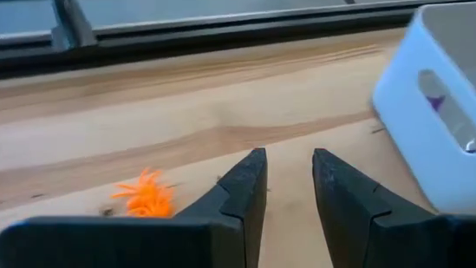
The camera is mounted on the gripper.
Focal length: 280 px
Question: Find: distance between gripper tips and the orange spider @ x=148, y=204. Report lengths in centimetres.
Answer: ~10.4 cm.

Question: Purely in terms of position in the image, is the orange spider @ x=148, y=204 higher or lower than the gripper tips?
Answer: Lower.

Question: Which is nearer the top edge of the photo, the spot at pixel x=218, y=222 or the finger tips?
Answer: The finger tips.

